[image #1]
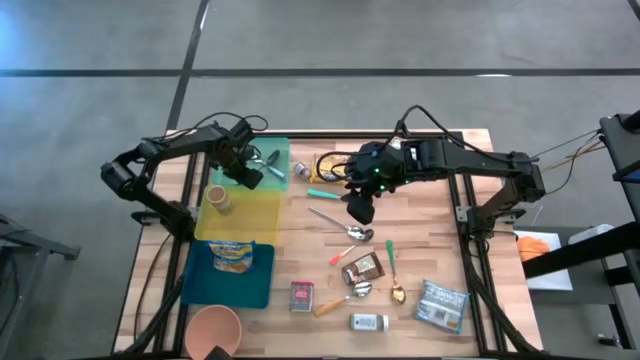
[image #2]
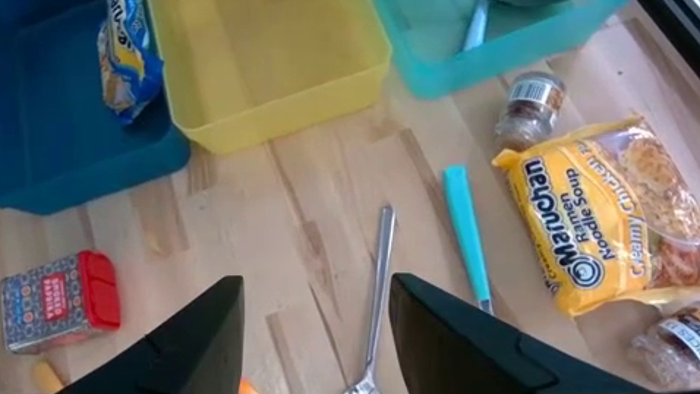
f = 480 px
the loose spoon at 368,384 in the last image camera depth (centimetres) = 35.7
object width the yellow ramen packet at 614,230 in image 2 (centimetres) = 10.9
